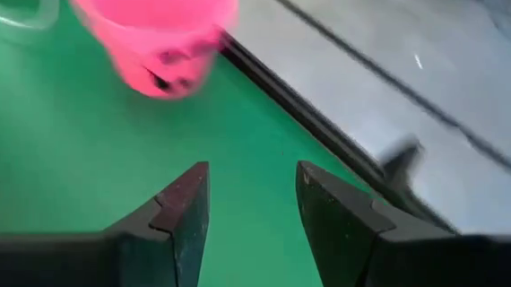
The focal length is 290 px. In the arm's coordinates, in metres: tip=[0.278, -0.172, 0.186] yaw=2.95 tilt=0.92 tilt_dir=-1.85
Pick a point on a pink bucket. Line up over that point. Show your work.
Pink bucket: pixel (159, 13)
Spot straight below the gripper: (214, 256)
Gap right in the image: about -0.079 m
Gap up in the image: about 0.276 m
Image right, in the arm's axes = (cos(yaw), sin(yaw)) = (cos(2.95), sin(2.95)) = (-0.982, 0.190)
Image up, in the arm's axes = (-sin(yaw), cos(yaw)) = (-0.190, -0.982)
Move = gap right * image right + gap up * image up = -0.079 * (-0.982, 0.190) + 0.276 * (-0.190, -0.982) = (0.025, -0.286) m
Goal = tip + move = (0.278, -0.172) + (0.025, -0.286) = (0.303, -0.458) m
Distance to move = sqrt(0.025^2 + (-0.286)^2) = 0.287 m
Lined up already (within 0.02 m)? 0.287 >= 0.02, so no
